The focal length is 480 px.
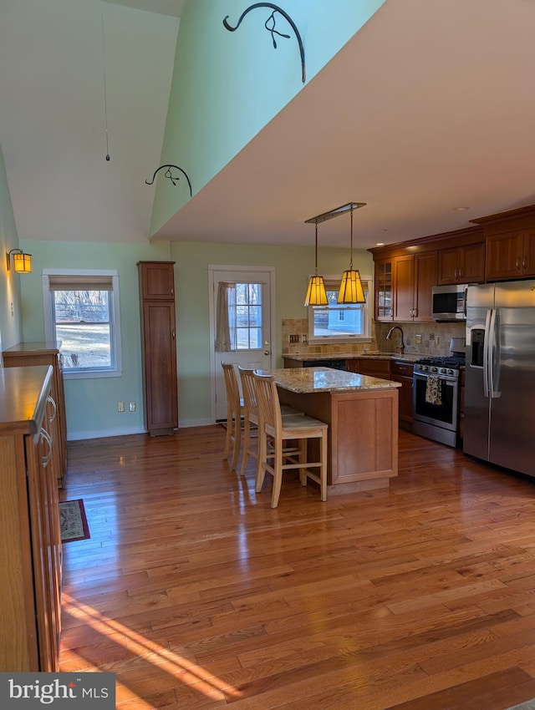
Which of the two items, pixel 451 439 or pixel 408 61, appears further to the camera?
pixel 451 439

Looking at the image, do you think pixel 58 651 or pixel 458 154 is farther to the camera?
pixel 458 154

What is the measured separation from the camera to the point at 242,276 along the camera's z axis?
6297mm

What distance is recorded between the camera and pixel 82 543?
10.2 ft

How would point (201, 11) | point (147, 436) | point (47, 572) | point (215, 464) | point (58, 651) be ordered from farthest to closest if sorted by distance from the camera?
point (147, 436) > point (215, 464) > point (201, 11) > point (58, 651) > point (47, 572)

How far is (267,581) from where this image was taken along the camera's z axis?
2.65m

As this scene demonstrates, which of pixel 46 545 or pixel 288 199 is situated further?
pixel 288 199

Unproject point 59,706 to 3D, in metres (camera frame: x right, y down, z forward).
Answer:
(-0.65, 1.10, 1.51)

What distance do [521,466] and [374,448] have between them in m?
1.32

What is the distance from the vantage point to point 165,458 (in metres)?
4.89

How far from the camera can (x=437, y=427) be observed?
5.32 metres

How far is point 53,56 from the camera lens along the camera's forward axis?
376 cm

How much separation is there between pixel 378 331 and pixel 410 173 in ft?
13.6

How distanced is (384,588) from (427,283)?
405 cm

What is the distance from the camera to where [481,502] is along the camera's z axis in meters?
3.73

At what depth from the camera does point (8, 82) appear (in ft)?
12.6

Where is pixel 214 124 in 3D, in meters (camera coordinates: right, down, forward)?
(-0.34, -1.50, 3.12)

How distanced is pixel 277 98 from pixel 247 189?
1308mm

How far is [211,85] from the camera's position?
3.16 metres

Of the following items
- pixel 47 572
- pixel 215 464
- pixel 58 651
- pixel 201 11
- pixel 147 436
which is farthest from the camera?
pixel 147 436

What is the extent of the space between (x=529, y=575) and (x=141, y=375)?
449 centimetres

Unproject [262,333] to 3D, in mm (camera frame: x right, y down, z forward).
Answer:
(-73, -286, 6465)

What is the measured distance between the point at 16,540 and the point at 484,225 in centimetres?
461
